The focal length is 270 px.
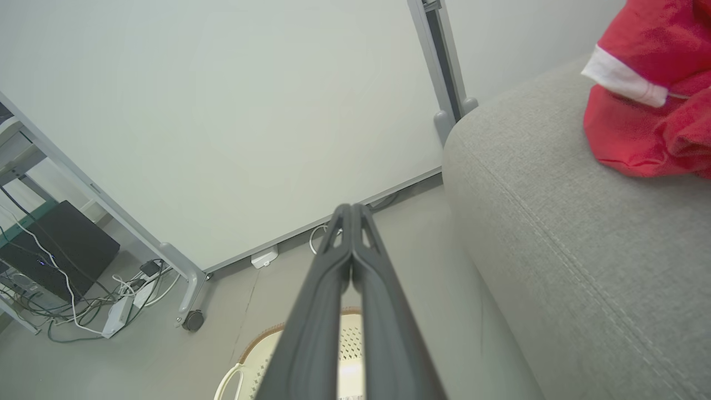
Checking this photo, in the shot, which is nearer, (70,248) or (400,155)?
(400,155)

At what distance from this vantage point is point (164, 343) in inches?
34.68

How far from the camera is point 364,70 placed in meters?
0.653

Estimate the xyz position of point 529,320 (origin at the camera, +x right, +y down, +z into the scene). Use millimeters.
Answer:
(170, 119, 256)

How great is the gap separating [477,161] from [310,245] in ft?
2.231

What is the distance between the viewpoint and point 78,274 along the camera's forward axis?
4.951ft

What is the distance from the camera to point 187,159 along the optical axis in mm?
736

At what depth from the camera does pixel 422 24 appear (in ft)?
2.006

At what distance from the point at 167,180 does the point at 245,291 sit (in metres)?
0.424

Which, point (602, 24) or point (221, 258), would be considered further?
point (221, 258)

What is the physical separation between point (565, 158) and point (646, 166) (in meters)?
0.069

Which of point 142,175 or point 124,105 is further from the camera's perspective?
point 142,175

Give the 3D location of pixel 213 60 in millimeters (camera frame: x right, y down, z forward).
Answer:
(-324, -317, 614)

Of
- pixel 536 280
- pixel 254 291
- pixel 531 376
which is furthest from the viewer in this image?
pixel 254 291

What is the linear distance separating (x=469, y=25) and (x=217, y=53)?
1.909 ft

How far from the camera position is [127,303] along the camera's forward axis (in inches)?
45.61

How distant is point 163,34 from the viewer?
57.8 centimetres

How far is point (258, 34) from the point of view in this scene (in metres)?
0.595

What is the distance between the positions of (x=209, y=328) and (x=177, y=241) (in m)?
0.298

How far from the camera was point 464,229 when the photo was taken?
42.9 cm

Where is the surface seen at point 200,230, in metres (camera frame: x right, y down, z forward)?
(-0.496, 0.104, 0.870)

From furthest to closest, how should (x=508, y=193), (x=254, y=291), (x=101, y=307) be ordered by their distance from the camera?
(x=101, y=307), (x=254, y=291), (x=508, y=193)

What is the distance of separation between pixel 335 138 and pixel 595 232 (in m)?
0.618
